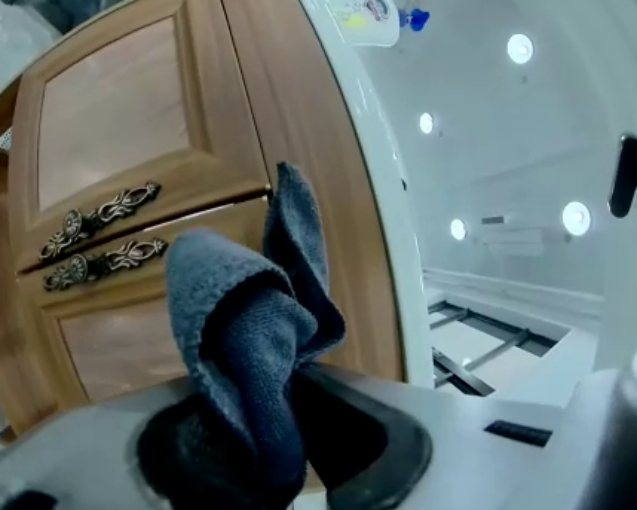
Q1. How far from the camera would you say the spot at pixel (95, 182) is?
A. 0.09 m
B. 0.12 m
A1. B

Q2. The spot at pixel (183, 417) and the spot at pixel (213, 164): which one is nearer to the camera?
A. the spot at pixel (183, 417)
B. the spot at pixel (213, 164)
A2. A

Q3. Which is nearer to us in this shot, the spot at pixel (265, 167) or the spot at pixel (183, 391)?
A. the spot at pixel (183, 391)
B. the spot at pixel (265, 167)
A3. A

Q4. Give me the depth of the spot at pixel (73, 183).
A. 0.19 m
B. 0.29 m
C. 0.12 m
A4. C

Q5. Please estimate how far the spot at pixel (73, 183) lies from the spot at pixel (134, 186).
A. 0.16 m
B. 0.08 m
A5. B

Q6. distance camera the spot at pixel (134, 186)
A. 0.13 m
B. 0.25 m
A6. A

